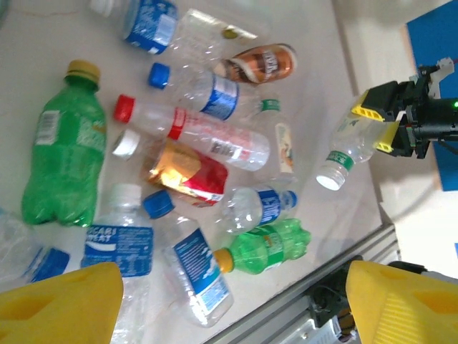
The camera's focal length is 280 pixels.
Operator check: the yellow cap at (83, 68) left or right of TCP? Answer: left
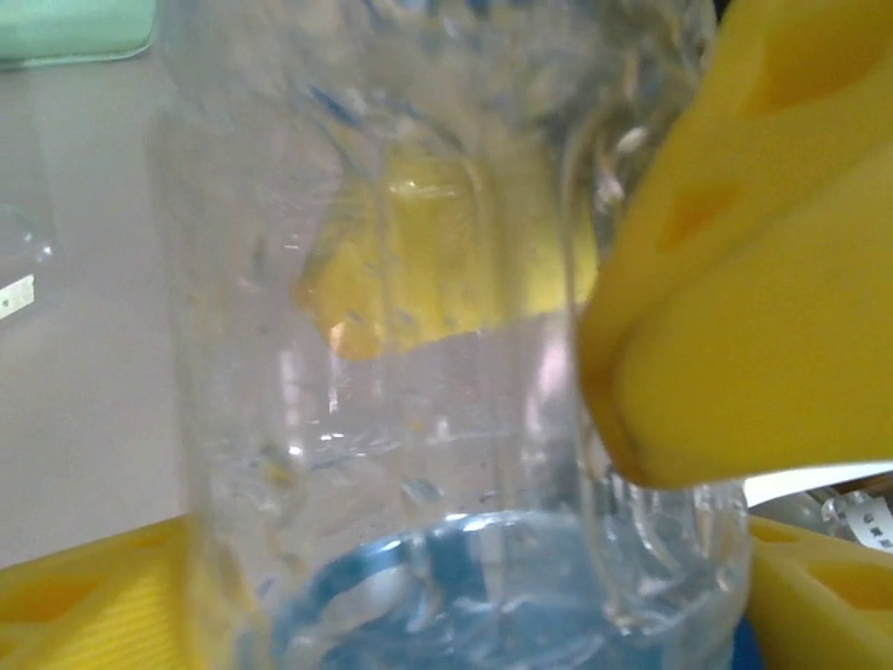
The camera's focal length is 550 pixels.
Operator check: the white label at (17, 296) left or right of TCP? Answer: left
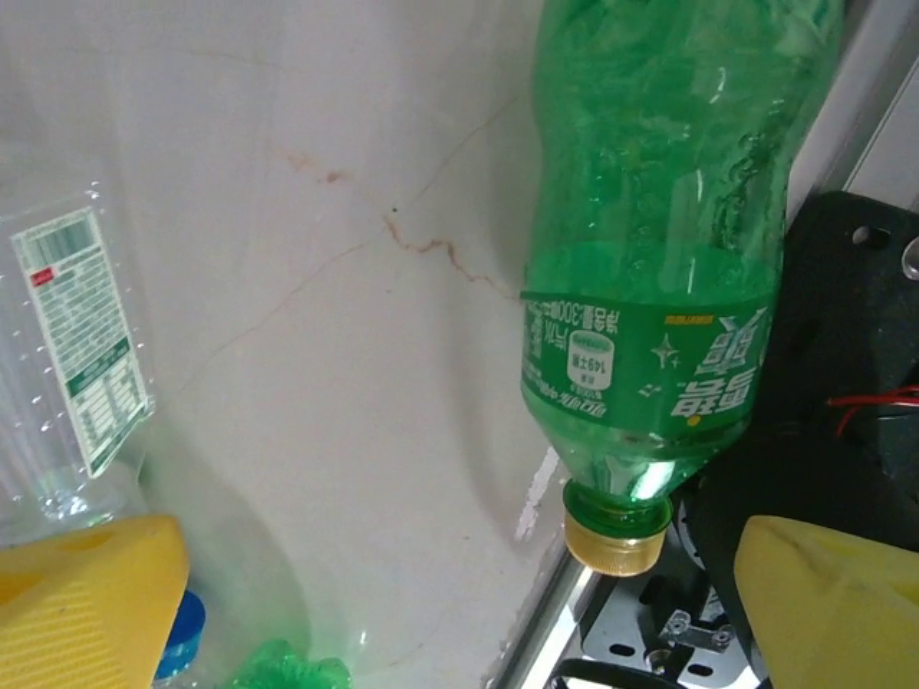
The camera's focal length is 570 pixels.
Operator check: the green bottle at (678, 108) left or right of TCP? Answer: right
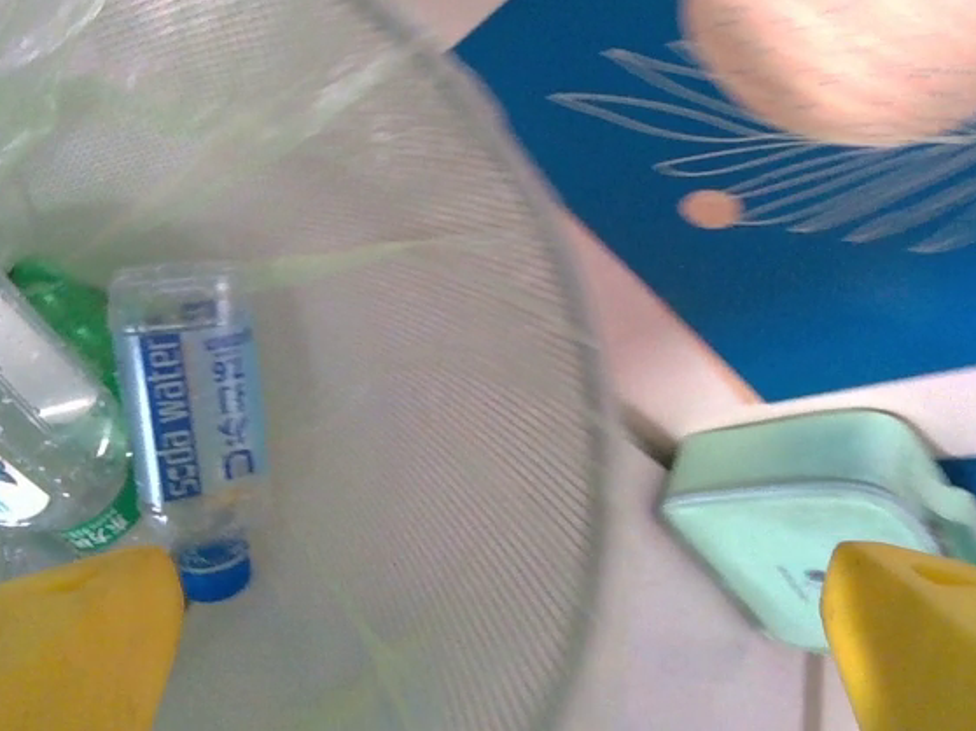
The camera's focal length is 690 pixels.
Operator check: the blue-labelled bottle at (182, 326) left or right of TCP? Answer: left
